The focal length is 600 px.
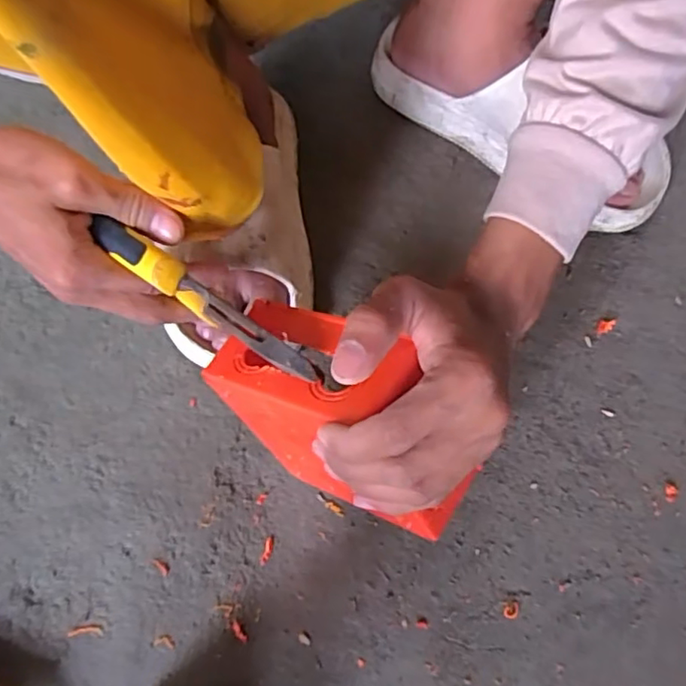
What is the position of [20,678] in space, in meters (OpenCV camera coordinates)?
(-0.205, 0.215, 0.367)

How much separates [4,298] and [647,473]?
20.05 inches

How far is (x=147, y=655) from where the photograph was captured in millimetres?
373

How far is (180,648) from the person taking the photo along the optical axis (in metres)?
0.373

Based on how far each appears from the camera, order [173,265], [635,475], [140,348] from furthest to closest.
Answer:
[140,348], [635,475], [173,265]

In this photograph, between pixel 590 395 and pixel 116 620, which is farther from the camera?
pixel 590 395

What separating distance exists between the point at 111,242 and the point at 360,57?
0.353 m

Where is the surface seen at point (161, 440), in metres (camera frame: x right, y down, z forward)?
(-0.131, 0.073, 0.431)

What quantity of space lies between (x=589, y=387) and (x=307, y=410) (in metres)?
0.250

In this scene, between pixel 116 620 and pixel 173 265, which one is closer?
pixel 173 265

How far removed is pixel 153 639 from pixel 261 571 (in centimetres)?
8.1

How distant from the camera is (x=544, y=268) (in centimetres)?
31.7

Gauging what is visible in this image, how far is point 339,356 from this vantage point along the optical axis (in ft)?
0.825

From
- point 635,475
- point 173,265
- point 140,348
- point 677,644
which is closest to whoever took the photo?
point 173,265

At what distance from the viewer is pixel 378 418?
25.1 cm

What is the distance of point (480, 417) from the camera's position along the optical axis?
255 millimetres

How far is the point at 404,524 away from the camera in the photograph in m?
0.334

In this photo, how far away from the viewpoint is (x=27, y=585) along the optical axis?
39.2cm

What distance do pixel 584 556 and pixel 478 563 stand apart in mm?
70

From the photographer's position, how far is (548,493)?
0.405 meters

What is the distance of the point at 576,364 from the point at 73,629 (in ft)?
1.301

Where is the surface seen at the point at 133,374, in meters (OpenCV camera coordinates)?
(-0.157, 0.026, 0.455)
